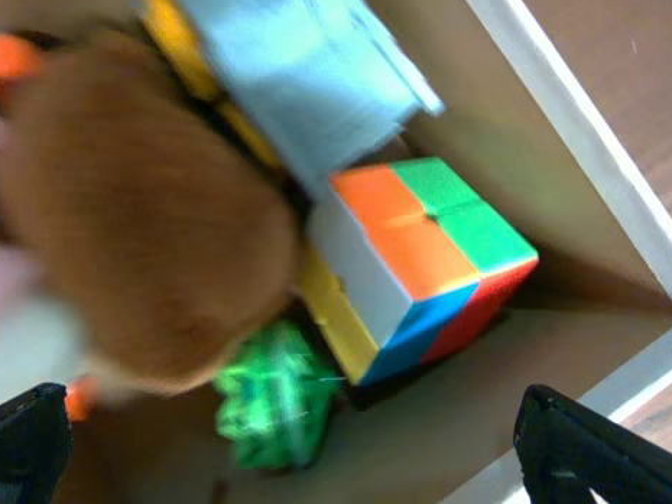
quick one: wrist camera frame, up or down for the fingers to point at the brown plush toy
up
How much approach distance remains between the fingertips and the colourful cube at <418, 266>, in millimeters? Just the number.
44
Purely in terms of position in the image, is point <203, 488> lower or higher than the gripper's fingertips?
lower
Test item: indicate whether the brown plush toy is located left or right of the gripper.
left
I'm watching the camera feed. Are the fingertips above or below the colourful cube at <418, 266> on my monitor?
below
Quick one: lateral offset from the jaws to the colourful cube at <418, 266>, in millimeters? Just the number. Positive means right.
+38
